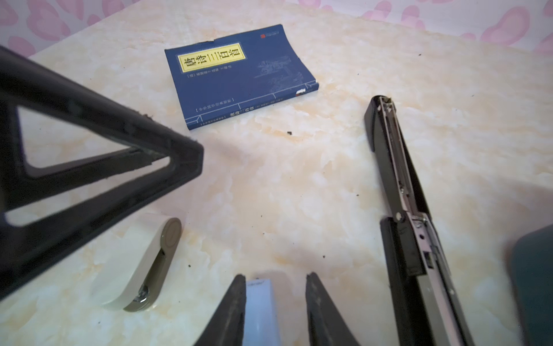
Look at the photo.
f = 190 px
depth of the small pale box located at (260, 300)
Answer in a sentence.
I'd say 127 millimetres.
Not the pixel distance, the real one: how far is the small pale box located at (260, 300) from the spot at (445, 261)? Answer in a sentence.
That's roughly 132 millimetres.
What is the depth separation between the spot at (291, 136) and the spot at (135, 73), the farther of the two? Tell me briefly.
Estimated 65 millimetres.
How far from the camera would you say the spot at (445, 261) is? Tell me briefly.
Maybe 136 millimetres.
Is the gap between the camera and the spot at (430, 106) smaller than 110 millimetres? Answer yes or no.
no
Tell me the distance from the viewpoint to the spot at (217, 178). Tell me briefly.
Looks like 206 millimetres.
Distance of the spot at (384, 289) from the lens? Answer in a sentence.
It's roughly 154 millimetres from the lens.
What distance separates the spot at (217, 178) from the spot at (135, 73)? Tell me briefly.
236 millimetres or so.
